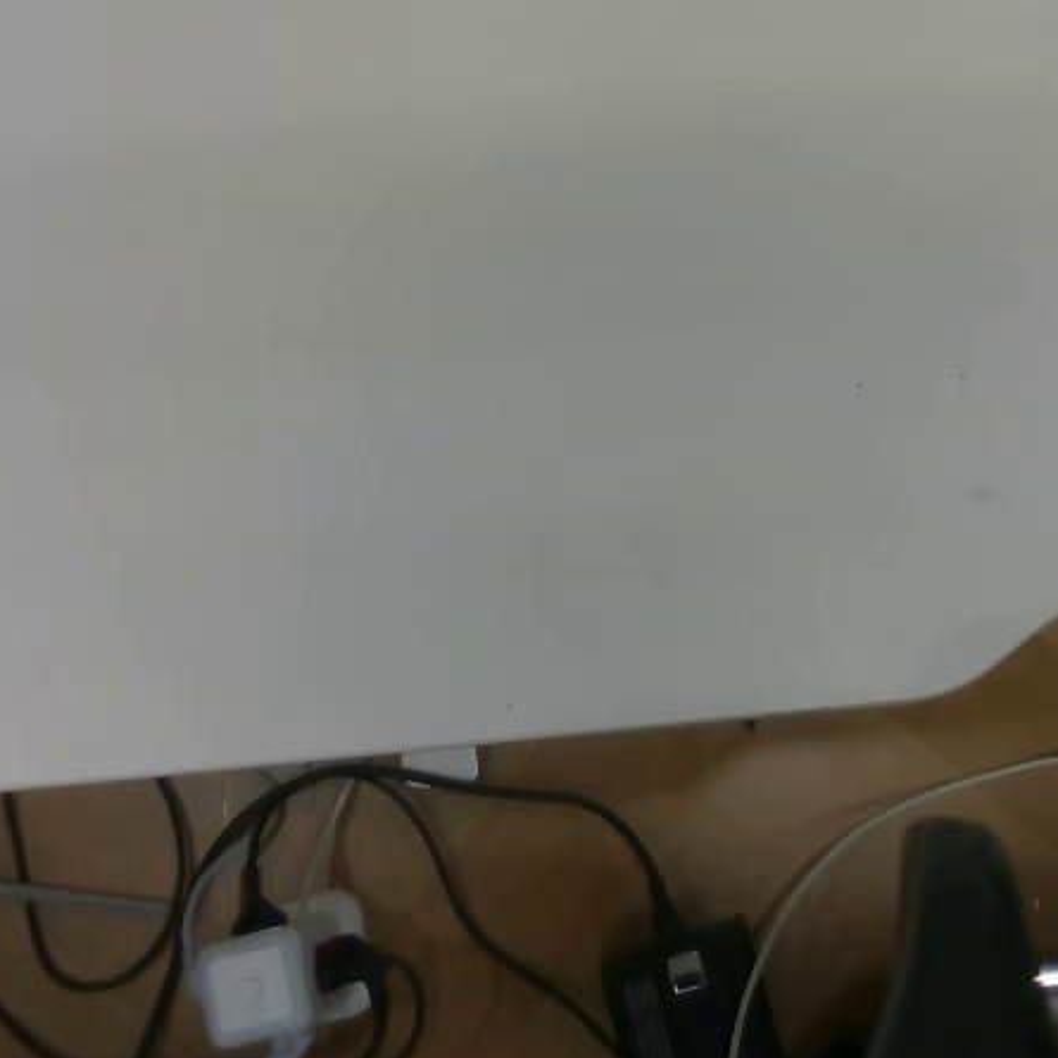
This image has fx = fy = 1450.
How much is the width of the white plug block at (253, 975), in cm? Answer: Around 9.3 cm.
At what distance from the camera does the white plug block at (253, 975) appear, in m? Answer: Around 1.272 m.
